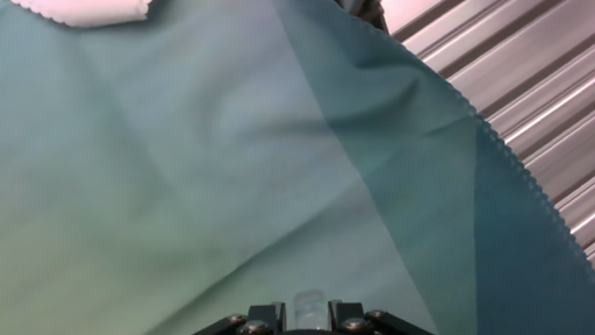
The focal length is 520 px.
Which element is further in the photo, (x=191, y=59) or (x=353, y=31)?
(x=191, y=59)

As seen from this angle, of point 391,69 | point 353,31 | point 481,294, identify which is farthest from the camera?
point 481,294

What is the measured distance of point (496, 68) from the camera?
0.373 m

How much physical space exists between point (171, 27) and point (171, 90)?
0.141ft

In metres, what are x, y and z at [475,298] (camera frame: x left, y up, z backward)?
(-0.125, -0.092, -0.366)

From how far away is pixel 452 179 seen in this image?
364 mm

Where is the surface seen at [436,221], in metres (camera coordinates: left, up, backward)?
(-0.097, -0.038, -0.365)

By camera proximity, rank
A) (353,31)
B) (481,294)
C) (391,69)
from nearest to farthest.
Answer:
(353,31) → (391,69) → (481,294)

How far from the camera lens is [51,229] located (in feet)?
1.172

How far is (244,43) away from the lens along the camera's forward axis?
363mm

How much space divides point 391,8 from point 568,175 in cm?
17.5

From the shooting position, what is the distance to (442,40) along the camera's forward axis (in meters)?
0.372

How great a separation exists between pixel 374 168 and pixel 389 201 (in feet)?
0.085

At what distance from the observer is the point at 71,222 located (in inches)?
14.08

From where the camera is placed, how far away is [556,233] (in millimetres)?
366

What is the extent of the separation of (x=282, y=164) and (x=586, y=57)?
0.764 ft

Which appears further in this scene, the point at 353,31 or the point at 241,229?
the point at 241,229

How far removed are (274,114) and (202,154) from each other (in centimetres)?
5.6

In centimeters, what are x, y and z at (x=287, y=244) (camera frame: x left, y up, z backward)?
(0.7, -5.3, -36.2)

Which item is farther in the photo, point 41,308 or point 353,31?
point 41,308

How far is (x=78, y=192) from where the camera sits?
1.174 feet

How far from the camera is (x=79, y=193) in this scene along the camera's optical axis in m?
0.358

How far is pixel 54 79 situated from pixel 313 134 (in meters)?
0.177
